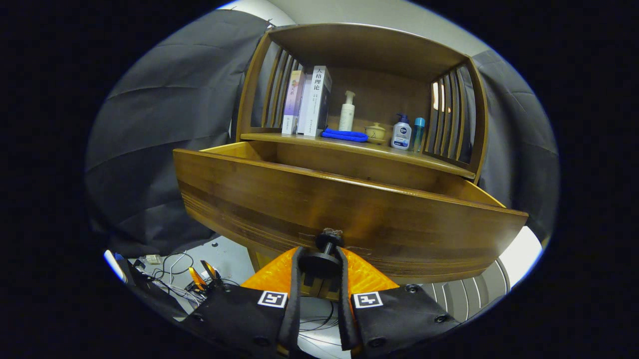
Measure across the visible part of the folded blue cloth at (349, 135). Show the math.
Actual span ≈ 13.0 cm
Endpoints: (322, 132), (368, 138)
Apparent span = √((368 − 322)² + (138 − 132)²) = 46 px
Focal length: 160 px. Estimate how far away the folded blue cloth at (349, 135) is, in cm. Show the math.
Depth = focal length × actual span ÷ apparent span = 160 × 13.0 ÷ 46 = 45.2 cm
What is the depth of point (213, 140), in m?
0.700
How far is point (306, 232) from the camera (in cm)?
15.0
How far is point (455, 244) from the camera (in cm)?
12.0
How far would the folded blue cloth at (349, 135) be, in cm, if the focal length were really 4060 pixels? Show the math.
Depth = focal length × actual span ÷ apparent span = 4060 × 13.0 ÷ 46 = 1147.4 cm
